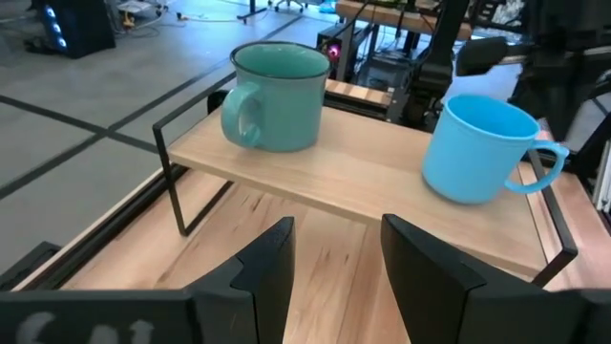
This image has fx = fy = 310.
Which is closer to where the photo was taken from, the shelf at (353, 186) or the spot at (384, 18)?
shelf at (353, 186)

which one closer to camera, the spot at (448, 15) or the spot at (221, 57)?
spot at (448, 15)

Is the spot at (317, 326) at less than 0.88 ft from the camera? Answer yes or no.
no

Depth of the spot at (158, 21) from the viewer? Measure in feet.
12.6

